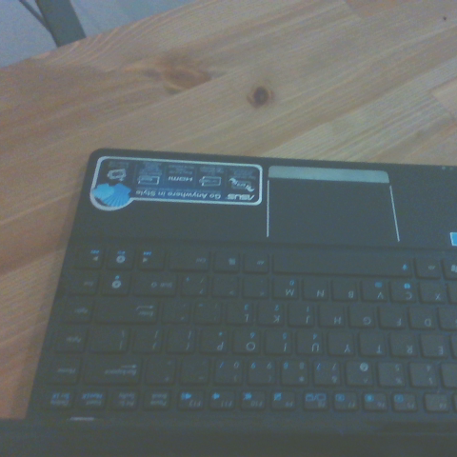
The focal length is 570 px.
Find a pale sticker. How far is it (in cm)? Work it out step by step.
Position in the image: (177, 184)
Opposite edges: (91, 183), (263, 183)
Size in pixels = 263 − 91 = 172 px
True size ≈ 10.7 cm
Distance from the camera = focal length × true size ÷ size in pixels = 570 × 10.7 ÷ 172 = 35.5 cm
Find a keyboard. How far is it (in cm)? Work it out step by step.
Position in the image: (304, 333)
Opposite edges: (307, 411), (309, 250)
Size in pixels = √((309 − 307)² + (411 − 250)²) = 161 px
True size ≈ 9.6 cm
Distance from the camera = focal length × true size ÷ size in pixels = 570 × 9.6 ÷ 161 = 34.0 cm
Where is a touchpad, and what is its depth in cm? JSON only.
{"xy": [329, 212], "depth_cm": 36.9}
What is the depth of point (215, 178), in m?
0.375
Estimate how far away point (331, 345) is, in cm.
32.1
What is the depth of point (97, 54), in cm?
45.2
